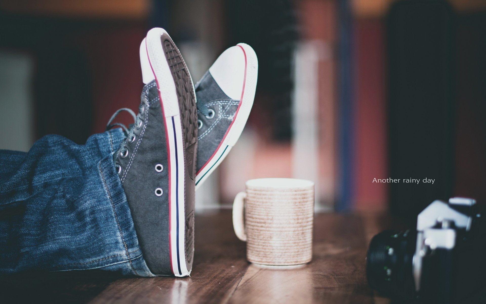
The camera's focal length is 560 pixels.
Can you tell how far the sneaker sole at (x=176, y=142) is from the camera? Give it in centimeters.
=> about 61.8 centimeters
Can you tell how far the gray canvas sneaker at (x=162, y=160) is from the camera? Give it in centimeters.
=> about 62.7 centimeters
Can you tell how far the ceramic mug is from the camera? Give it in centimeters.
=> about 65.8 centimeters
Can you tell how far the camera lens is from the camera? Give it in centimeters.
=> about 51.8 centimeters
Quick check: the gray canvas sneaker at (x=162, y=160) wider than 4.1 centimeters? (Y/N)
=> Y
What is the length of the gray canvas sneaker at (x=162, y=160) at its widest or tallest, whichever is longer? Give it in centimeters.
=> about 27.6 centimeters
